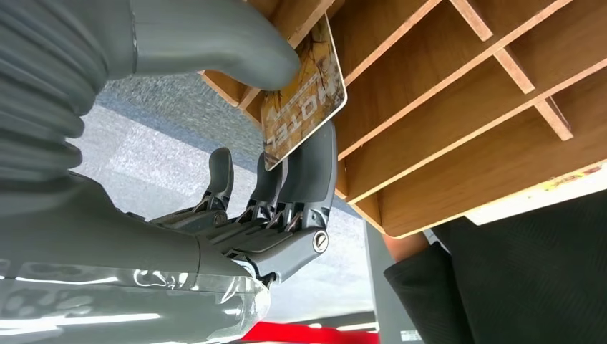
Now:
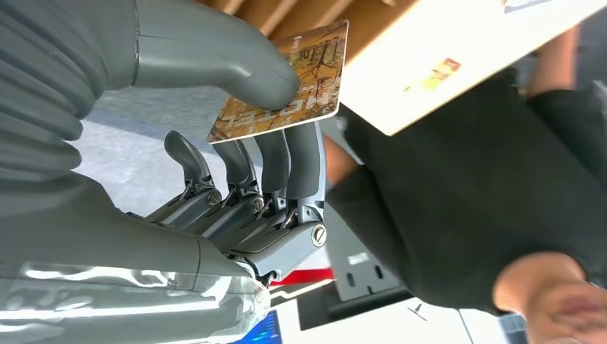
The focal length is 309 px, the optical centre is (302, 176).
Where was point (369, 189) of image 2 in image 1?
[441, 277]
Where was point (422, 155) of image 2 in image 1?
[518, 257]
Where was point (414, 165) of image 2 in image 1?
[504, 265]
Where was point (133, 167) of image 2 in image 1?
[201, 182]
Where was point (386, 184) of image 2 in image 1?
[463, 277]
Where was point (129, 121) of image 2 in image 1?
[205, 142]
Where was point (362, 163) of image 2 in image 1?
[437, 241]
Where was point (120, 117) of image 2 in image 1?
[198, 137]
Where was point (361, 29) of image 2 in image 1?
[490, 163]
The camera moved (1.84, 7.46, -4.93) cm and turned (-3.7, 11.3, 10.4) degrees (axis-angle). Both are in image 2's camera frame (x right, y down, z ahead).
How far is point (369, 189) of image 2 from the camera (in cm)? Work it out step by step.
Same point in image 1: (441, 277)
Lens distortion: small
Without the rotation = (441, 277) rotated by (3.7, -11.3, -10.4) degrees = (384, 230)
Parallax in y = 230 - 189 = 41 px
Pixels from centre = 230 - 176 = 54 px
Depth = (focal length * move down - pixels from centre * move ahead) / parallax = (309 * 7.46 - 54 * (-4.93)) / 41 = (2305.14 - (-266.22)) / 41 = 2571.36 / 41 = 62.7 cm
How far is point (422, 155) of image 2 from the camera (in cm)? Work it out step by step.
Same point in image 1: (518, 257)
Lens distortion: small
Without the rotation = (518, 257) rotated by (3.7, -11.3, -10.4) degrees = (444, 198)
Parallax in y = 198 - 155 = 43 px
Pixels from centre = 198 - 176 = 22 px
Depth = (focal length * move down - pixels from centre * move ahead) / parallax = (309 * 7.46 - 22 * (-4.93)) / 43 = (2305.14 - (-108.46)) / 43 = 2413.6 / 43 = 56.1 cm
